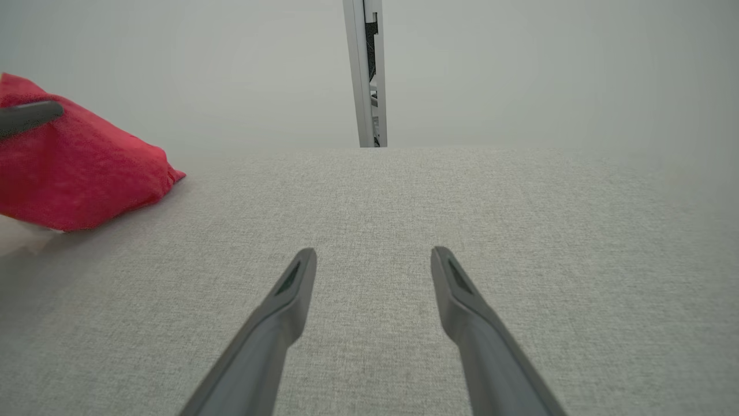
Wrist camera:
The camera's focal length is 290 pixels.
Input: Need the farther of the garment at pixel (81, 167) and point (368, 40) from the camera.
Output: Point (368, 40)
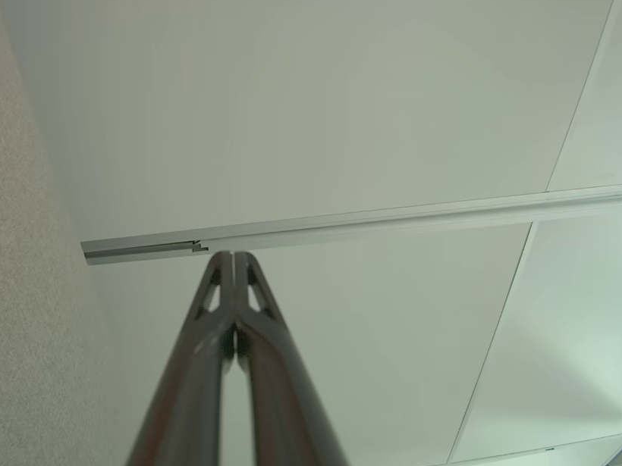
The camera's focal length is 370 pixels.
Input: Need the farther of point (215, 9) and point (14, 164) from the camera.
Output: Point (215, 9)
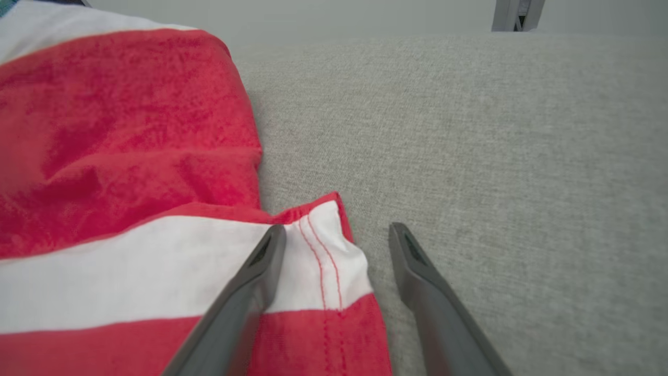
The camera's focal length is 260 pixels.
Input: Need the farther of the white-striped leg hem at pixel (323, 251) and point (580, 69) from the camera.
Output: Point (580, 69)
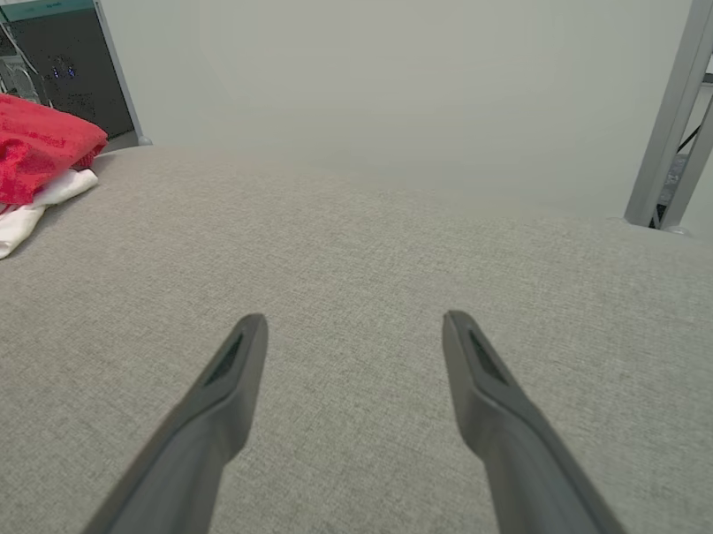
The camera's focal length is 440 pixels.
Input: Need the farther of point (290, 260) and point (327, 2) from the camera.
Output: Point (327, 2)
